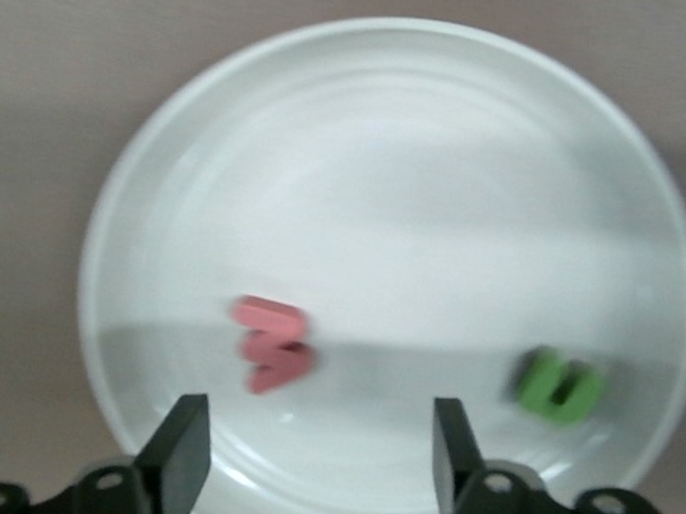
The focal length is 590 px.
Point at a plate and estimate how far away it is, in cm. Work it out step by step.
Pixel: (417, 183)
Edge pixels: (98, 397), (670, 177)
Apparent size = sqrt((670 - 98)^2 + (397 - 177)^2) = 613 px
Actual size: about 19.6 cm
Depth = focal length * actual size / apparent size = 590 * 19.6 / 613 = 18.9 cm
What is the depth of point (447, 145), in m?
0.19
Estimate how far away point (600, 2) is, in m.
0.19
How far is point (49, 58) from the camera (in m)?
0.20
